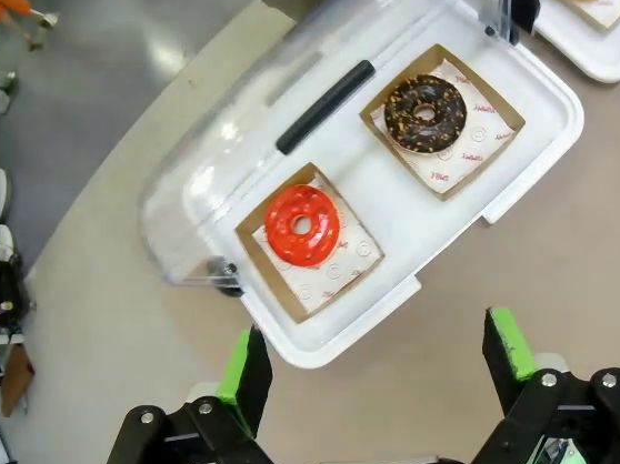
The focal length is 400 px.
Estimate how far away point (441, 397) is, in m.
0.419
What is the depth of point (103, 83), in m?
1.901
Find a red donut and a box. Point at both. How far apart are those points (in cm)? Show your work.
Red donut: pixel (308, 249), depth ~ 44.9 cm
Box: pixel (436, 54), depth ~ 44.0 cm
Gap in the image plane ~ 27.0 cm
Depth gap = 44.9 - 44.0 = 0.9 cm
Distance = sqrt(gap in the image plane**2 + depth gap**2) = sqrt(27.0**2 + 0.9**2) = 27.0 cm
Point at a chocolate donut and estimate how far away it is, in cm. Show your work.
Location: (426, 135)
Edge pixels: (385, 113), (466, 113)
Size in pixels = 466 - 385 = 81 px
Real size ~ 9.1 cm
Distance from the camera = focal length * real size / size in pixels = 400 * 9.1 / 81 = 44.9 cm
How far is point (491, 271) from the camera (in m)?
0.422
